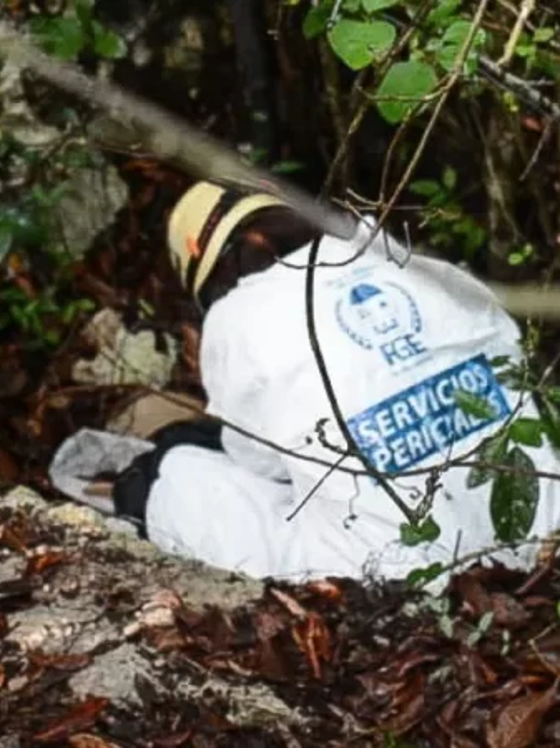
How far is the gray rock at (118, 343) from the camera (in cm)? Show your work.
Edges: (72, 364), (175, 363)
Actual size: about 26.3 cm
Apparent size = sqrt((175 - 72)^2 + (364 - 363)^2) = 103 px
Focal length: about 1460 px
Distance from the camera = focal length * actual size / apparent size = 1460 * 26.3 / 103 = 372.8 cm
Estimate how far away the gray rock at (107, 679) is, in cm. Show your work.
Edges: (68, 682), (157, 682)
Actual size: about 13.2 cm
Apparent size = 157 - 68 = 89 px
Distance from the camera = focal length * actual size / apparent size = 1460 * 13.2 / 89 = 216.5 cm
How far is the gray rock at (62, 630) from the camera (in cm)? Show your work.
Edges: (7, 626), (118, 626)
Actual size: about 17.4 cm
Apparent size = 118 - 7 = 111 px
Distance from the camera = focal length * actual size / apparent size = 1460 * 17.4 / 111 = 228.9 cm
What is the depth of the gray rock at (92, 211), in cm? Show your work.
Edges: (126, 182), (65, 248)
Actual size: about 23.2 cm
Apparent size = sqrt((126 - 65)^2 + (248 - 182)^2) = 90 px
Distance from the camera = focal length * actual size / apparent size = 1460 * 23.2 / 90 = 376.4 cm
